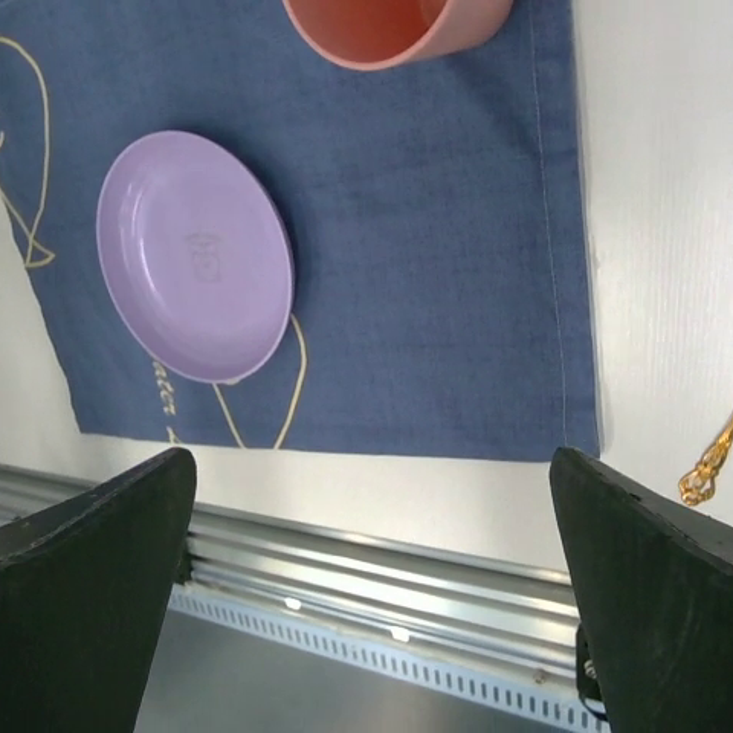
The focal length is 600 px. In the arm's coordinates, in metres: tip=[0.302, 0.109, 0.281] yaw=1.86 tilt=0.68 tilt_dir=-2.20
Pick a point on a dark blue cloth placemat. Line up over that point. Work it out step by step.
Dark blue cloth placemat: pixel (422, 182)
Where the gripper would land: (561, 276)
Offset right in the image: about -0.096 m
Offset up in the image: about 0.053 m
Image right, in the arm's axes = (cos(yaw), sin(yaw)) = (cos(1.86), sin(1.86)) = (-0.285, 0.958)
Image up, in the arm's axes = (-sin(yaw), cos(yaw)) = (-0.958, -0.285)
Move = offset right * image right + offset up * image up = -0.096 * (-0.285, 0.958) + 0.053 * (-0.958, -0.285) = (-0.023, -0.107) m
Goal = tip + move = (0.302, 0.109) + (-0.023, -0.107) = (0.279, 0.002) m
Distance to move = sqrt((-0.023)^2 + (-0.107)^2) = 0.109 m
Already lined up (within 0.02 m)? 0.109 >= 0.02, so no
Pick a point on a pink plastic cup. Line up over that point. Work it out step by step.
Pink plastic cup: pixel (361, 34)
Where the gripper would land: (561, 276)
Offset right in the image: about -0.093 m
Offset up in the image: about 0.125 m
Image right, in the arm's axes = (cos(yaw), sin(yaw)) = (cos(1.86), sin(1.86)) = (-0.285, 0.958)
Image up, in the arm's axes = (-sin(yaw), cos(yaw)) = (-0.958, -0.285)
Move = offset right * image right + offset up * image up = -0.093 * (-0.285, 0.958) + 0.125 * (-0.958, -0.285) = (-0.093, -0.125) m
Goal = tip + move = (0.302, 0.109) + (-0.093, -0.125) = (0.209, -0.016) m
Distance to move = sqrt((-0.093)^2 + (-0.125)^2) = 0.156 m
Already lined up (within 0.02 m)? 0.156 >= 0.02, so no
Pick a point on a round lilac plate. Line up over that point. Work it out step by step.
Round lilac plate: pixel (194, 252)
Where the gripper would land: (561, 276)
Offset right in the image: about -0.298 m
Offset up in the image: about -0.009 m, ignoring height (the point only appears above the landing spot because of the viewpoint)
Image right, in the arm's axes = (cos(yaw), sin(yaw)) = (cos(1.86), sin(1.86)) = (-0.285, 0.958)
Image up, in the arm's axes = (-sin(yaw), cos(yaw)) = (-0.958, -0.285)
Move = offset right * image right + offset up * image up = -0.298 * (-0.285, 0.958) + (-0.009) * (-0.958, -0.285) = (0.094, -0.283) m
Goal = tip + move = (0.302, 0.109) + (0.094, -0.283) = (0.396, -0.174) m
Distance to move = sqrt(0.094^2 + (-0.283)^2) = 0.298 m
Already lined up (within 0.02 m)? 0.298 >= 0.02, so no
